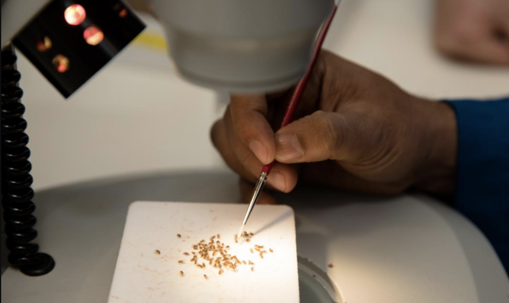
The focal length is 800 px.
Q: Can you tell how far the red brush handle at <304, 80> is from the camera? Tell me briefly.
A: 45.1 cm, roughly.
Q: Find the depth of the thin metal brush shaft at <253, 200>. Tell me briefly.
A: 42.8 cm from the camera.
Q: From where this photo was taken, how far away is pixel <394, 107>? Tell me briefly.
A: 50.3 cm, roughly.
Q: From the camera, how far is pixel <391, 67>? Tell me briefly.
A: The depth is 65.1 cm.
